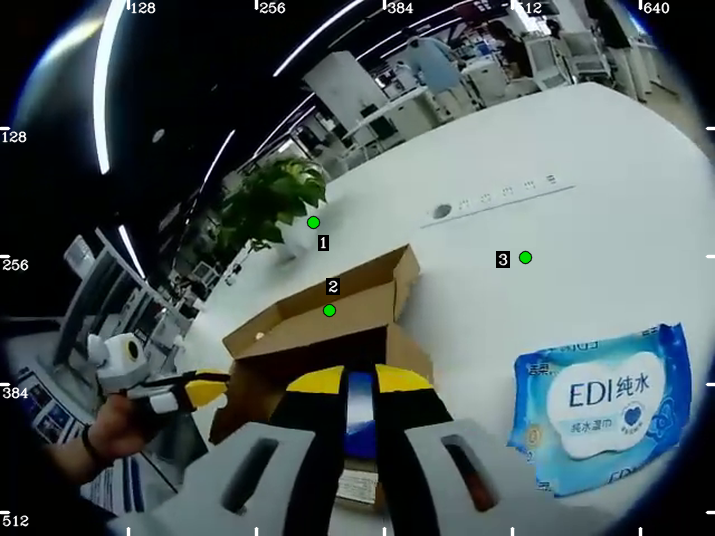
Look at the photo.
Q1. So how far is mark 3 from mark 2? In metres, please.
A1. About 0.283 meters, straight-line.

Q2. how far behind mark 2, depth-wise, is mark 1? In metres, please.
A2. by 0.500 meters

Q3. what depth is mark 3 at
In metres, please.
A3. I'd say 0.232 meters.

